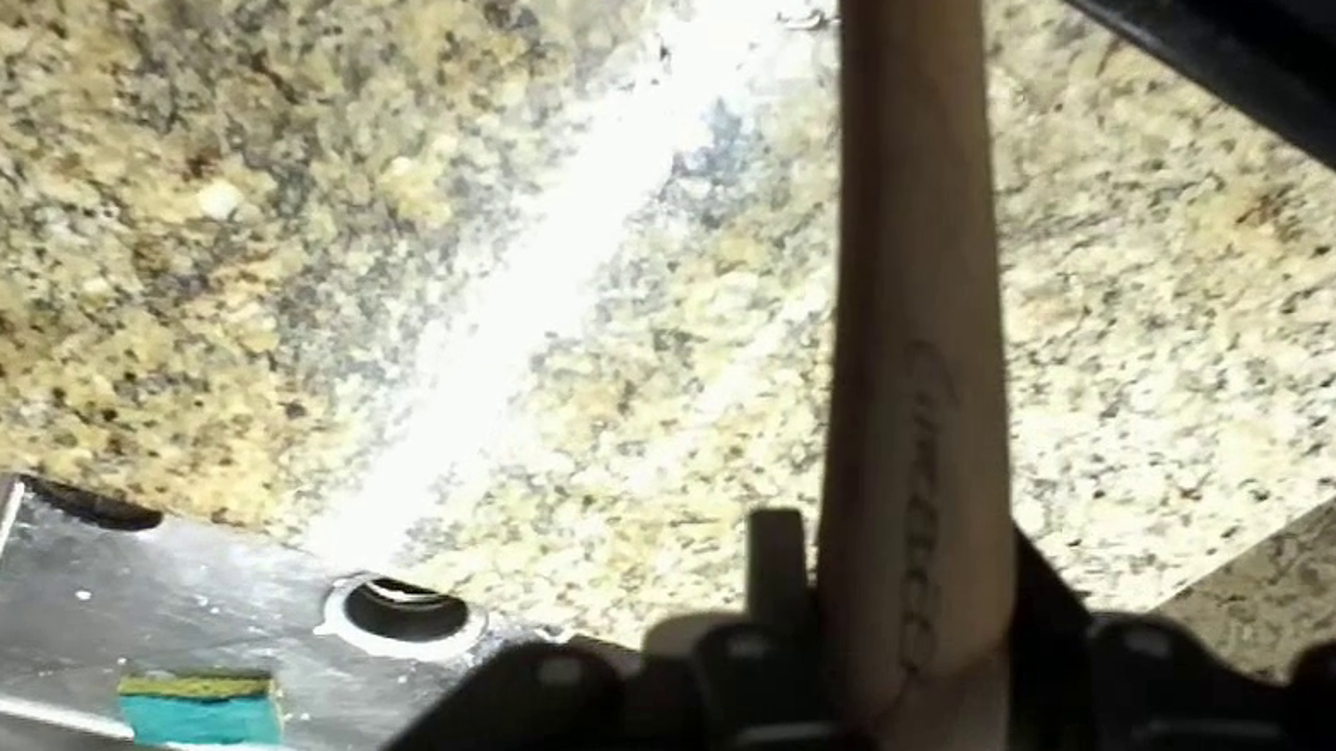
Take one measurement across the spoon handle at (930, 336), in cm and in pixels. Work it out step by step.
True span ≈ 1.9 cm
Opposite edges: (837, 336), (1001, 336)
Span in pixels = 1001 − 837 = 164 px
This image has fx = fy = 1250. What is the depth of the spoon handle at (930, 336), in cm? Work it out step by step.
Distance from the camera = focal length × true span ÷ span in pixels = 1250 × 1.9 ÷ 164 = 14.5 cm
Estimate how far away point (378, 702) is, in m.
1.013
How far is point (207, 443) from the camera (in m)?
0.515
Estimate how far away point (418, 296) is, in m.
0.456
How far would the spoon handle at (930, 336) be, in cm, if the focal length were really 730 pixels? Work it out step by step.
Distance from the camera = focal length × true span ÷ span in pixels = 730 × 1.9 ÷ 164 = 8.5 cm
